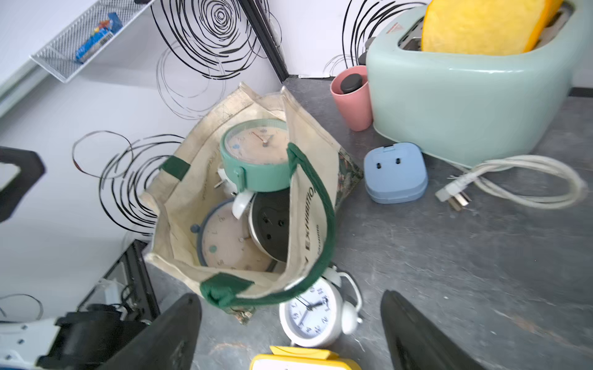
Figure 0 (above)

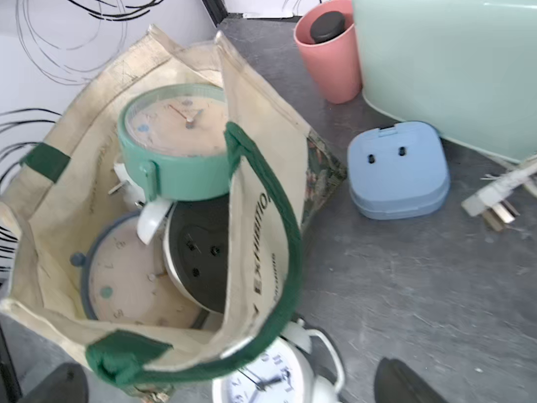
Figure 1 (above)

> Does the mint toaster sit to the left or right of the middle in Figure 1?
right
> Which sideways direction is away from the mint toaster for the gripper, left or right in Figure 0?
left
